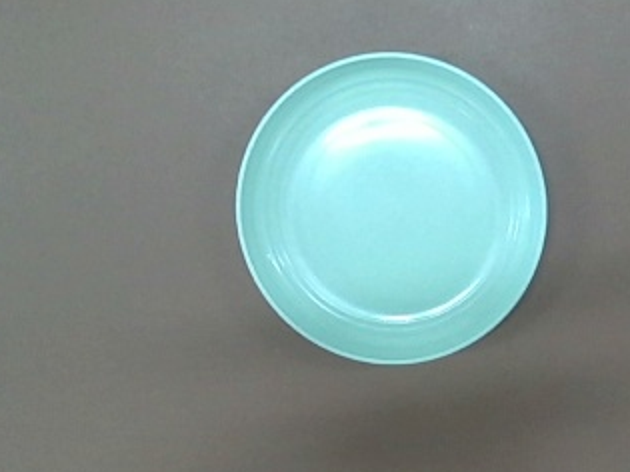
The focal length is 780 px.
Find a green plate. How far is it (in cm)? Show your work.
Location: (393, 193)
Edges: (281, 98), (502, 319)
Span in the image = √((502 − 281)² + (319 − 98)²) = 313 px
Physical span ≈ 19.7 cm
Depth = focal length × physical span ÷ span in the image = 780 × 19.7 ÷ 313 = 49.1 cm
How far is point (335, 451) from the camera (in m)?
0.55
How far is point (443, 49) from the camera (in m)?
0.49
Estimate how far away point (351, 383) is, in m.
0.54
